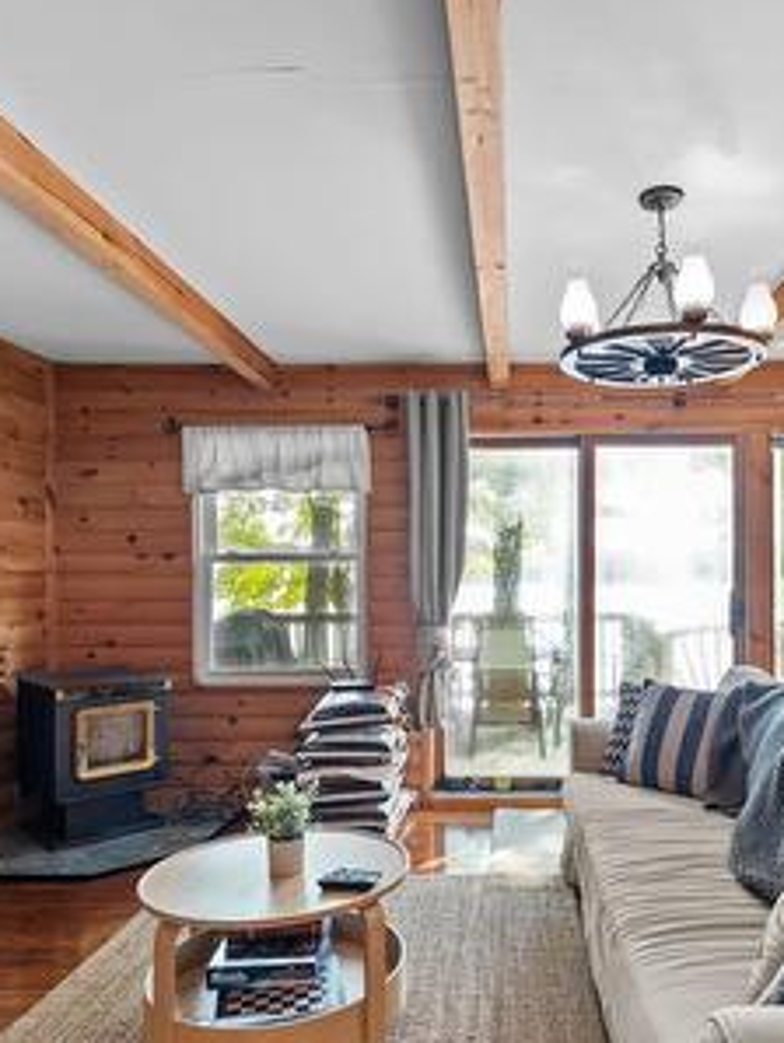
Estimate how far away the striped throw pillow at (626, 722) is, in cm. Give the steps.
Edges: (644, 679), (611, 776)
True span ~ 39.3 cm
Span in the image = sqrt((644 - 611)**2 + (776 - 679)**2) = 102 px
Focal length ~ 850 px
Distance from the camera = focal length * true span / span in the image = 850 * 39.3 / 102 = 327.5 cm
